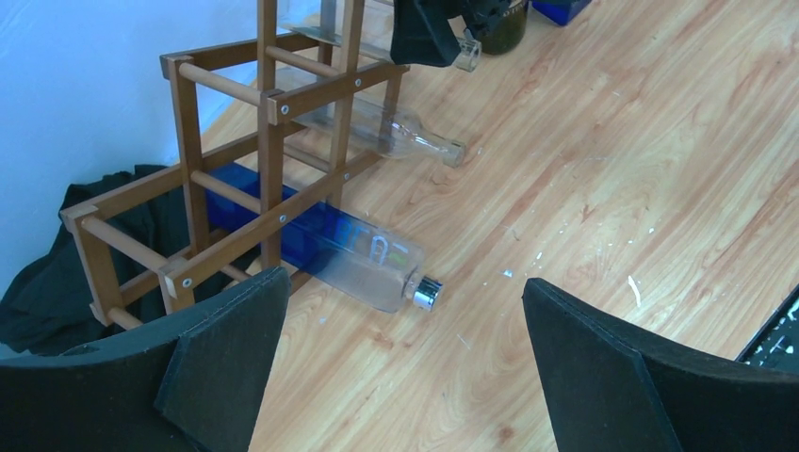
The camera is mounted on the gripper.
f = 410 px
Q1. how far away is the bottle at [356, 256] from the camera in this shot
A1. The camera is 416 mm from the bottle at [356, 256].

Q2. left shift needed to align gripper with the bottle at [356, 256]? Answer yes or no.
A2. yes

